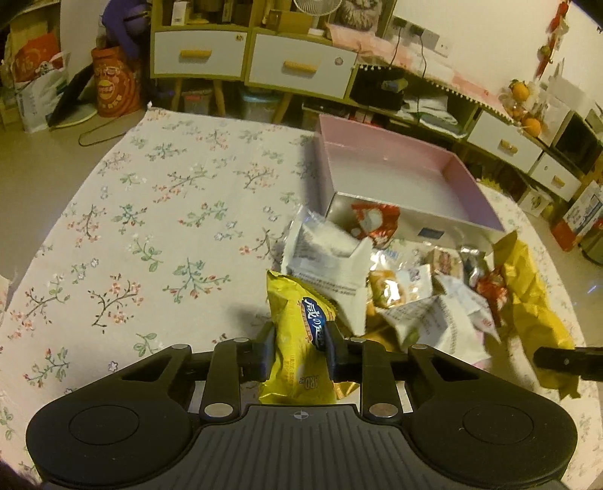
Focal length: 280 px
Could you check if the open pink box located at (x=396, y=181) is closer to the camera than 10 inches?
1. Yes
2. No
2
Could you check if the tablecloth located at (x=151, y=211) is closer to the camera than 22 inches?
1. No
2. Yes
2
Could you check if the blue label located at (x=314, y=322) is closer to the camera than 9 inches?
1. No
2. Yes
2
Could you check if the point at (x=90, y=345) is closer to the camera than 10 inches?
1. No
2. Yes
2
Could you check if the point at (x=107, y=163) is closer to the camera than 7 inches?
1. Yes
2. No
2
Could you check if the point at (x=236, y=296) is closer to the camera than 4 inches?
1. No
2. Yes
1
